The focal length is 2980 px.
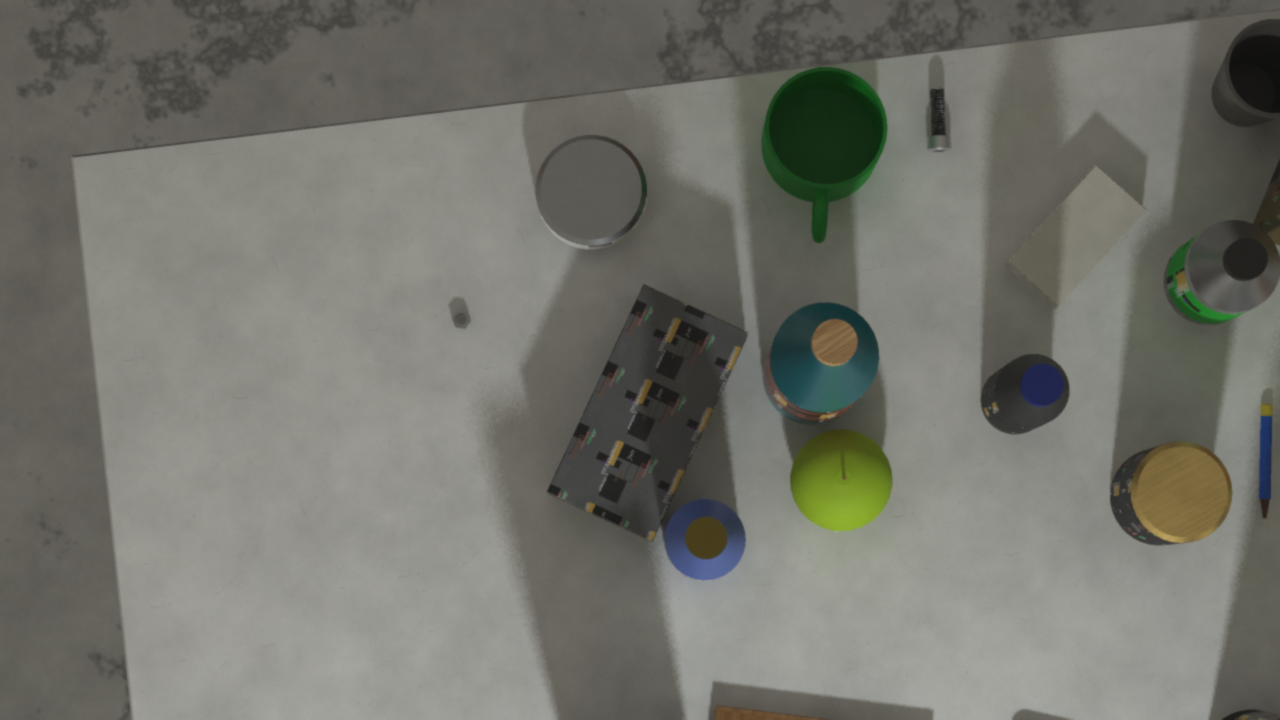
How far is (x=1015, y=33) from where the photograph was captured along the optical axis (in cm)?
308.3

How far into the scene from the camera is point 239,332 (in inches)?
90.15

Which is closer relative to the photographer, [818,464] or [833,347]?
[833,347]

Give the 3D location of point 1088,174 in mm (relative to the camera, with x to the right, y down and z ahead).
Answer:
(342, -141, 2269)

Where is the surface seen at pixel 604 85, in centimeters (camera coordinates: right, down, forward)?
(-3.7, -28.4, 308.1)

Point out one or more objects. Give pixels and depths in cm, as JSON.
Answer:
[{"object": "bottle", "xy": [1222, 273], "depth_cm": 215.5}]

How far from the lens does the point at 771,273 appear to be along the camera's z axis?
229.1cm

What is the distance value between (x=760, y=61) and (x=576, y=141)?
2.782ft

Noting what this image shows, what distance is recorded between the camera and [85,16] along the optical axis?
121.69 inches

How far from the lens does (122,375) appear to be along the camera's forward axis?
2.29 metres

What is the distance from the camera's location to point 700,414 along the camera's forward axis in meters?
2.22

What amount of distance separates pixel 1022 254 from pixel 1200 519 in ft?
0.82

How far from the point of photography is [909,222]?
229.3cm

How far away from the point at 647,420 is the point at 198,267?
14.66 inches

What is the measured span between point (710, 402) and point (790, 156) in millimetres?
212

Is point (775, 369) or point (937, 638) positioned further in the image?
point (937, 638)

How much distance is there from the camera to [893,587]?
227.1 cm

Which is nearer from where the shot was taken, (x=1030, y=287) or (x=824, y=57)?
(x=1030, y=287)
